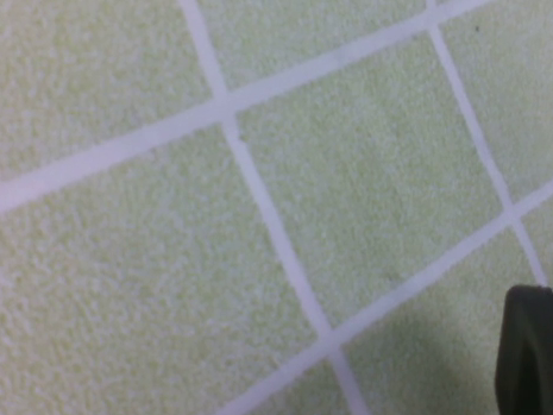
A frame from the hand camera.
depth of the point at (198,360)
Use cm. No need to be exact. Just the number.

10

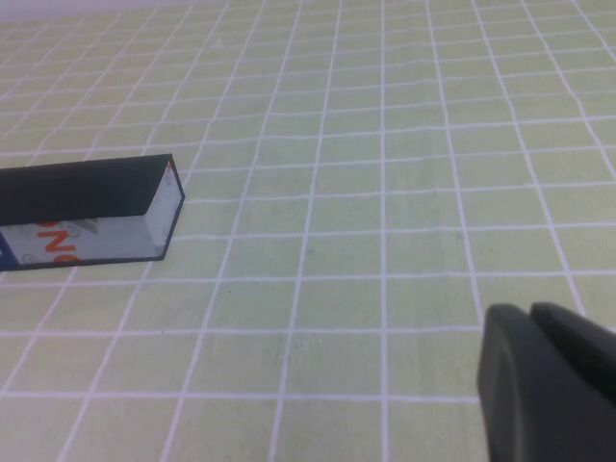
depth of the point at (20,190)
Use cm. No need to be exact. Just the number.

38

